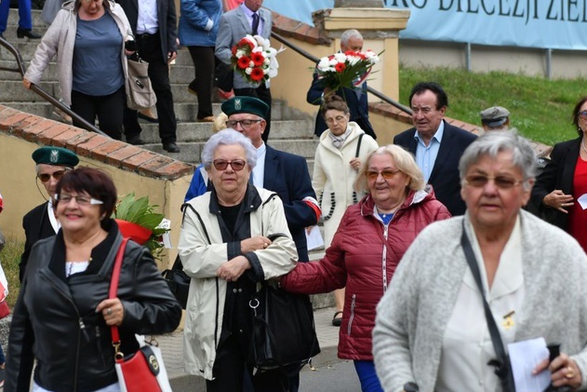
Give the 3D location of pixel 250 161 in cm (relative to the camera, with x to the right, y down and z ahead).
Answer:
(-23, -18, 671)

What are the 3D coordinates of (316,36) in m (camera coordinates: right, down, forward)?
(0.28, -1.92, 15.12)

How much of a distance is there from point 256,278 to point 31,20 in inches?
341

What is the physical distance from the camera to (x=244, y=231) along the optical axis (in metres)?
6.59

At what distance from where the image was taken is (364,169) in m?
6.56

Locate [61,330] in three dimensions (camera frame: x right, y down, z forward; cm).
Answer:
(-93, 54, 500)

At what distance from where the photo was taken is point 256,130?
25.5ft

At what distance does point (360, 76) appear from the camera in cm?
1196

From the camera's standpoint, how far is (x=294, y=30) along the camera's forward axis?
15127 millimetres

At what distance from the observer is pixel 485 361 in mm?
4197

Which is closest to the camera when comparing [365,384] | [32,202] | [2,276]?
[365,384]

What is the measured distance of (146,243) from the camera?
7.32 meters

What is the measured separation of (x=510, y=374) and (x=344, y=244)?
2268 millimetres

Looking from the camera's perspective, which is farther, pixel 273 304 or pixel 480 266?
pixel 273 304

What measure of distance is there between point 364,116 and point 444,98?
3.62 m

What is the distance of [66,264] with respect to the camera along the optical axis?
5.08 meters

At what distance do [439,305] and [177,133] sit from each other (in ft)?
30.8

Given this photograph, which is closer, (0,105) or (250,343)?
(250,343)

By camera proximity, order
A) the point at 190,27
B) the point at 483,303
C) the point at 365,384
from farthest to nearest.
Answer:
the point at 190,27 > the point at 365,384 > the point at 483,303

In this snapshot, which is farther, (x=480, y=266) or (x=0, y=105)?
(x=0, y=105)

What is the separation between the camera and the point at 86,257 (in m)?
5.10

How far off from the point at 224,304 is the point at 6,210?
5090 millimetres

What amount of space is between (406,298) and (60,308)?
4.84 ft
